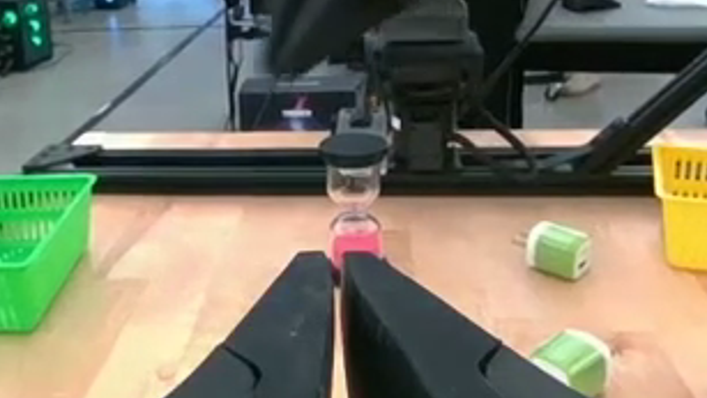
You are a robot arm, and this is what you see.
Estimate how far from the lens point [10, 51] is. I need it in centimeters. Round it. Approximately 410 centimetres
Point [5, 300] closer than 100 centimetres to the lens? Return a boolean. True
I want to know how far point [673, 353] is from the camera. I need it in centimeters. Round it. Approximately 46 centimetres
For this image, determine the depth of point [692, 348]. I need it in centimeters. Round it. Approximately 46 centimetres
Where along the depth axis is point [189, 304], counting from the camera, in centimeters? Round it. Approximately 50 centimetres
Estimate how far from the lens point [31, 169] is. I need it in centimeters. Round it. Approximately 68 centimetres
How far off is point [67, 33] from whoever took this picture, in centimeters? Round it. Approximately 480 centimetres
